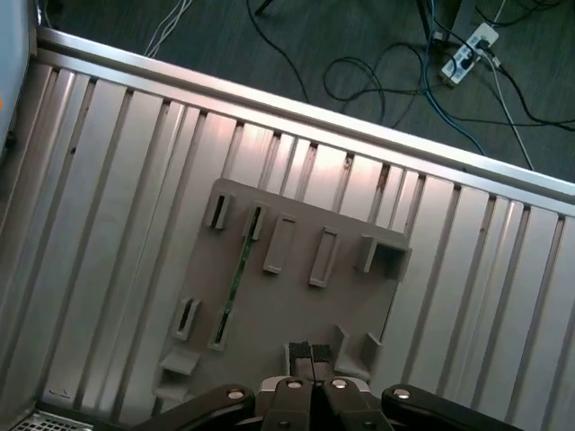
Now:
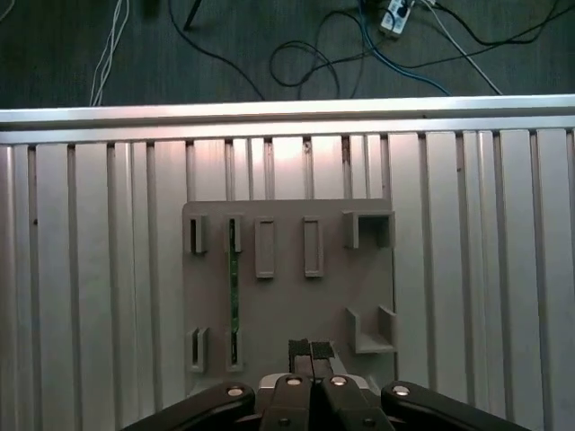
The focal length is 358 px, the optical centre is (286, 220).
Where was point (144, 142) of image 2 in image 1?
[198, 109]
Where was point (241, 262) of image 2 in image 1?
[253, 250]
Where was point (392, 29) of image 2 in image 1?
[450, 77]
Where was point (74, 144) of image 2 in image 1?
[133, 90]
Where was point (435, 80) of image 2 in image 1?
[476, 138]
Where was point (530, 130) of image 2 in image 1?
[560, 215]
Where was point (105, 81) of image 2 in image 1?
[165, 38]
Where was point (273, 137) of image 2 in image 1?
[320, 144]
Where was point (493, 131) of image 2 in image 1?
[525, 205]
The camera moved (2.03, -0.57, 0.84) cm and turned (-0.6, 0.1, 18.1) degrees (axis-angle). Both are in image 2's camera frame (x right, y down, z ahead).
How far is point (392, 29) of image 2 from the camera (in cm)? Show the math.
Match in image 1: (450, 77)
Lens distortion: small
Corrected for the turn = (450, 77) rotated by (0.6, -0.1, -18.1) degrees = (397, 29)
Parallax in x = 397 − 392 = 5 px, too small to triangulate
Depth ≈ 119.6 cm
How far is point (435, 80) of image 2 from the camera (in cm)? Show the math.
Match in image 1: (476, 138)
Lens distortion: small
Corrected for the turn = (476, 138) rotated by (0.6, -0.1, -18.1) degrees = (440, 79)
Parallax in x = 440 − 435 = 5 px, too small to triangulate
Depth ≈ 121.7 cm
